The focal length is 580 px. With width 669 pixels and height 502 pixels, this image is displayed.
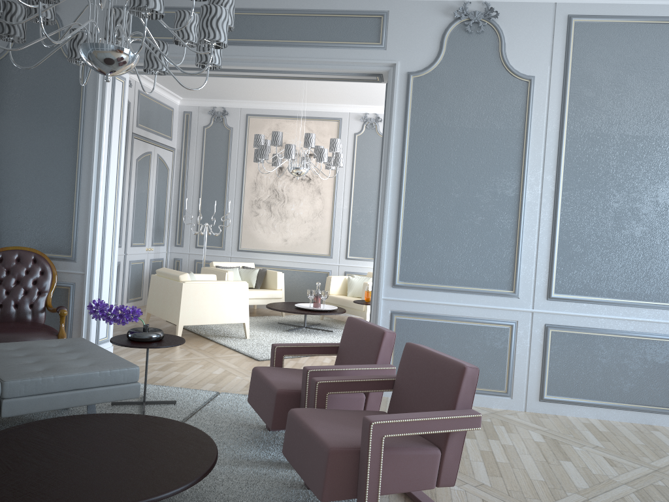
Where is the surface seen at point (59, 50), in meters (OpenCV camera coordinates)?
(-1.99, -1.38, 4.20)

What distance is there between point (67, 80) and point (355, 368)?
308 cm

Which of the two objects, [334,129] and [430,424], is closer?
[430,424]

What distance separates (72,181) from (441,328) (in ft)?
9.23

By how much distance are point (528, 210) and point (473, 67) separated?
1005 mm

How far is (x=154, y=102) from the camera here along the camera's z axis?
7.17 metres

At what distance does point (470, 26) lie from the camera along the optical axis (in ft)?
12.5

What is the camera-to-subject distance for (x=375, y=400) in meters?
2.78

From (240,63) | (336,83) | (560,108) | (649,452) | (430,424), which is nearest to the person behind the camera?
(430,424)

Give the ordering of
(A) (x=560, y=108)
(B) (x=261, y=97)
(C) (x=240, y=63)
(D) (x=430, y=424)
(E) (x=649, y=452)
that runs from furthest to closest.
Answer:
1. (B) (x=261, y=97)
2. (C) (x=240, y=63)
3. (A) (x=560, y=108)
4. (E) (x=649, y=452)
5. (D) (x=430, y=424)

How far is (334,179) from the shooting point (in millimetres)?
7605

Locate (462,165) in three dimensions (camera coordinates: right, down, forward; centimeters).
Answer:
(84, -50, 383)

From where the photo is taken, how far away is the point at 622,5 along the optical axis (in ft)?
12.1

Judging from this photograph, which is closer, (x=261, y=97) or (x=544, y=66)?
(x=544, y=66)

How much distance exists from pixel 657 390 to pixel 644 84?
1941 millimetres

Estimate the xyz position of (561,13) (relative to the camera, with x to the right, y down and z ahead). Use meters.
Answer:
(1.47, -1.47, 3.74)

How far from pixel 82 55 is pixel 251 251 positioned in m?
5.53

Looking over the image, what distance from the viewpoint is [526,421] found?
3.58 meters

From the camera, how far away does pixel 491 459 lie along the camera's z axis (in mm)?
2907

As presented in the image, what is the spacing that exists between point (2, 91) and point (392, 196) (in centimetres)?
297

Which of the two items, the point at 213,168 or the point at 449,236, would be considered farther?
the point at 213,168

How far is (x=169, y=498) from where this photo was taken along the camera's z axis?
88.1 inches

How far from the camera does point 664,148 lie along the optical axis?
366 cm
